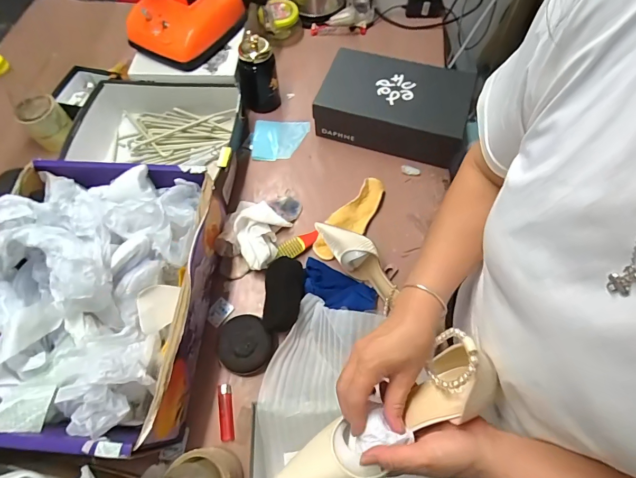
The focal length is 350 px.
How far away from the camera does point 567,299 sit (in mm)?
240

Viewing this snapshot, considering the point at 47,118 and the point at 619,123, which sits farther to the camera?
the point at 47,118

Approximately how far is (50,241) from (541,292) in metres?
0.586

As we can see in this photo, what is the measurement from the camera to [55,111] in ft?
2.457

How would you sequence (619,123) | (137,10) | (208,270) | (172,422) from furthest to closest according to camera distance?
(137,10)
(208,270)
(172,422)
(619,123)

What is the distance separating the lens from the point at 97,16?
966mm

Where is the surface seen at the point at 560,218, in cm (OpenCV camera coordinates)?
(15.8, -1.4, 23.1)

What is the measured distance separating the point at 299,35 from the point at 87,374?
90.0 cm

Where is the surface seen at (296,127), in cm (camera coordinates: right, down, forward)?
(-4.9, -25.3, 80.4)

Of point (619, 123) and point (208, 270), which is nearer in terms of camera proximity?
point (619, 123)

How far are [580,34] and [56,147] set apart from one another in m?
0.934

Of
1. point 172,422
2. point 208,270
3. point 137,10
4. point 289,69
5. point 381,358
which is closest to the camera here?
point 381,358

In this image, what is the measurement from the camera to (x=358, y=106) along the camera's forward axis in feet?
2.289

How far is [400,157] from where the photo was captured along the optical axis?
0.742 m

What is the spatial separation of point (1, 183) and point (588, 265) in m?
0.848

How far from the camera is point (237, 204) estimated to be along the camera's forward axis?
2.377 ft

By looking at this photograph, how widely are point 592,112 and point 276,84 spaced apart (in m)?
0.667

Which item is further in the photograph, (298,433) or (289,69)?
(289,69)

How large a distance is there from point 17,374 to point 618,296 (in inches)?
25.41

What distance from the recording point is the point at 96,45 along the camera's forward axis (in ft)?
3.369

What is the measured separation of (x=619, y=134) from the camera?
19.7 centimetres

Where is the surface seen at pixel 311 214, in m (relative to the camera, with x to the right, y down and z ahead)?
(-0.013, -0.050, 0.719)

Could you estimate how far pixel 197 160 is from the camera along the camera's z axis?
2.434 ft
